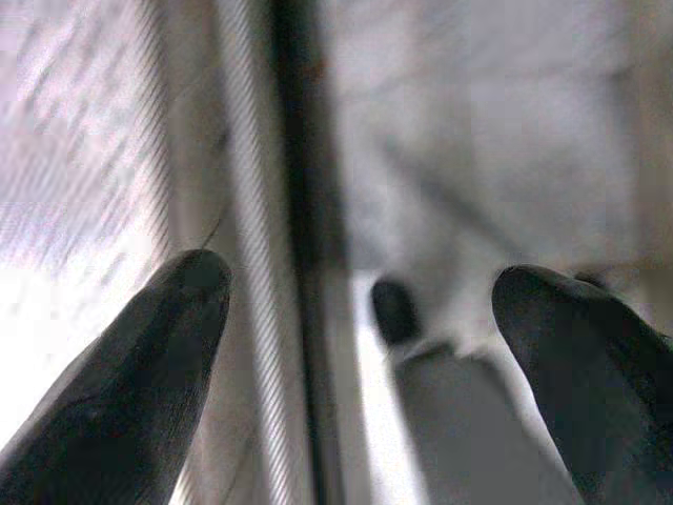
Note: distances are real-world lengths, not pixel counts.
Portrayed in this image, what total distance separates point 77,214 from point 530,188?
60.4 centimetres

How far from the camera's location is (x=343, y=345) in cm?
66.0

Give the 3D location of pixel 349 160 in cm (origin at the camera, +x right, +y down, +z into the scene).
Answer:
(0.7, -14.6, 67.6)

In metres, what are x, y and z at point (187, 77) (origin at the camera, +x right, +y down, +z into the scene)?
(-0.098, -0.110, 0.267)

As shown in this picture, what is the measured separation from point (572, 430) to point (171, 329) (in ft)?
0.231

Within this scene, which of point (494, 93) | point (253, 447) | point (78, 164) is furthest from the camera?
point (494, 93)

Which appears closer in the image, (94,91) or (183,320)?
(183,320)

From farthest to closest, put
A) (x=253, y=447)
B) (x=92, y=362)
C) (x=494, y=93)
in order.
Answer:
1. (x=494, y=93)
2. (x=253, y=447)
3. (x=92, y=362)

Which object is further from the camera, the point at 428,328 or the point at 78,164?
the point at 428,328

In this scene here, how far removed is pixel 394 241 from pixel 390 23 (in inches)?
13.29

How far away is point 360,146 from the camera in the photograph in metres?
0.669

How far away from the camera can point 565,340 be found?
7.7cm

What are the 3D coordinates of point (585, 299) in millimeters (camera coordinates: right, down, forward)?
(42, 8, 75)

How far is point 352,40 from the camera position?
0.669 metres

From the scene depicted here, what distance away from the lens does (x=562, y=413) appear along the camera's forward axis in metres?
0.079

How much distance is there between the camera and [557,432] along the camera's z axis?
0.266 ft

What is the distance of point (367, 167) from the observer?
66.9 centimetres

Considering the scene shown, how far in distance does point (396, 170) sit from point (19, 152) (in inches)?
19.80

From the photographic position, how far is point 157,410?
65mm

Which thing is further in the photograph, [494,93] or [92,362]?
[494,93]

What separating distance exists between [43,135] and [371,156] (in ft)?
1.578

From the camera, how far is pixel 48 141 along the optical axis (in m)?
0.247
